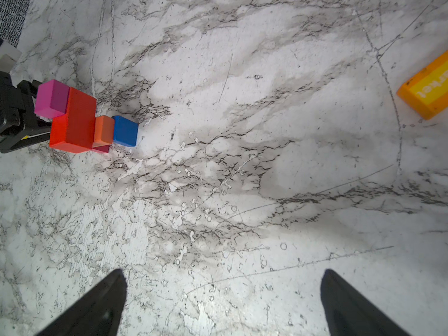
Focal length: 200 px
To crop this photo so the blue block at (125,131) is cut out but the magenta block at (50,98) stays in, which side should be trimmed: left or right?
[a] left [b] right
[b] right
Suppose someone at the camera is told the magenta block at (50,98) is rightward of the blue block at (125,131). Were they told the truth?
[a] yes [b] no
[b] no
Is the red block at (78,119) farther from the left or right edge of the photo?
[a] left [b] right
[b] right
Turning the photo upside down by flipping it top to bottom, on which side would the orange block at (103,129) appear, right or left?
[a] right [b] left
[b] left
